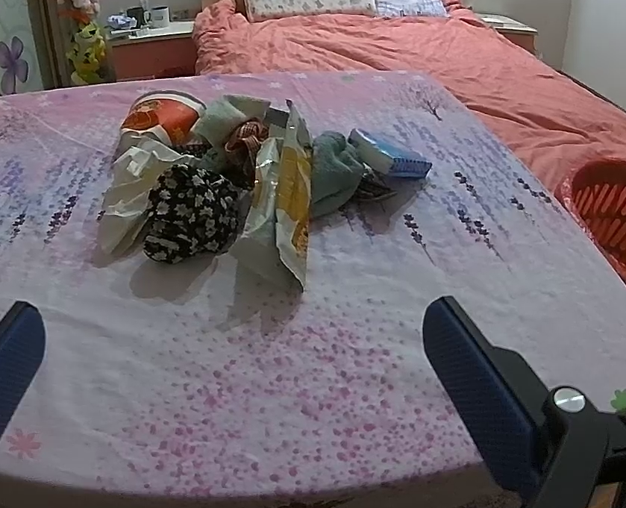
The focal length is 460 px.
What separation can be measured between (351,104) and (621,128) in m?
1.10

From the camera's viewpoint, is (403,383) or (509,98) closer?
(403,383)

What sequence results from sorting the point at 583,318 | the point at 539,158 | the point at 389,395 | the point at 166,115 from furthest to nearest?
1. the point at 539,158
2. the point at 166,115
3. the point at 583,318
4. the point at 389,395

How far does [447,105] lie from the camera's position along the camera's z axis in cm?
55.8

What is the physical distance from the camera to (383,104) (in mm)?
552

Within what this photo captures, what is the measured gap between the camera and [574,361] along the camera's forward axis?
25.8cm

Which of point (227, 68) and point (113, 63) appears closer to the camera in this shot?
point (227, 68)

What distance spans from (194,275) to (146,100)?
24.6 centimetres

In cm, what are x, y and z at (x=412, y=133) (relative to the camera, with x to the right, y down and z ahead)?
(11.3, -12.8, 48.7)

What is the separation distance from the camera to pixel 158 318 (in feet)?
0.90

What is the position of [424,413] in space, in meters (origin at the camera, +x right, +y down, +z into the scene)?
(0.063, 0.088, 0.236)

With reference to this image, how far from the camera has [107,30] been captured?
72.46 inches

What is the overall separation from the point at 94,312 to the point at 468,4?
2.69 m

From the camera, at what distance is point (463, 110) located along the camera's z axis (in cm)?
54.9

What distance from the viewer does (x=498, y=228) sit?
36.2 centimetres

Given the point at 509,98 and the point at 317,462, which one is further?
the point at 509,98

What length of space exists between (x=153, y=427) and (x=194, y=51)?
79.57 inches

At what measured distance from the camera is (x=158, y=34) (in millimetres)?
1847

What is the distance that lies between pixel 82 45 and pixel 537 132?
203.1 cm

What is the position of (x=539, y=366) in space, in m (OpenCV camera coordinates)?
(0.142, 0.073, 0.256)

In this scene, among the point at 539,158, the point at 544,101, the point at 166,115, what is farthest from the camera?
the point at 544,101

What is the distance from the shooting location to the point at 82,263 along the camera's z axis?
0.30m

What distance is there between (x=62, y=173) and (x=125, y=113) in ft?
0.50
